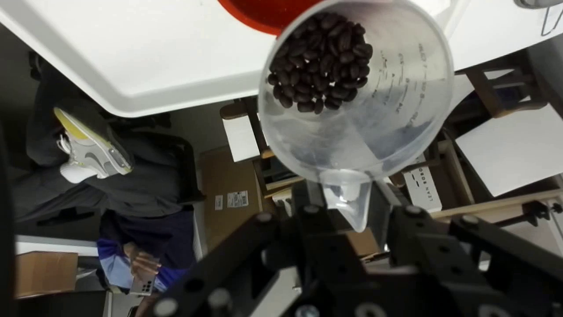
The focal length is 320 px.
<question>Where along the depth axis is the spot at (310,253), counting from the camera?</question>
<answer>3.8 in.</answer>
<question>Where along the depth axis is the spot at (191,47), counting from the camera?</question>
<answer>15.6 in.</answer>
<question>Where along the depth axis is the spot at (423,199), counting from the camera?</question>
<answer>57.4 in.</answer>
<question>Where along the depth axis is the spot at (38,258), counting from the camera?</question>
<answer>51.5 in.</answer>
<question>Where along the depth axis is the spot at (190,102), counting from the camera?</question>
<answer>17.4 in.</answer>
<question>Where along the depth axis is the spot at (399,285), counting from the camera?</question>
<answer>3.6 in.</answer>
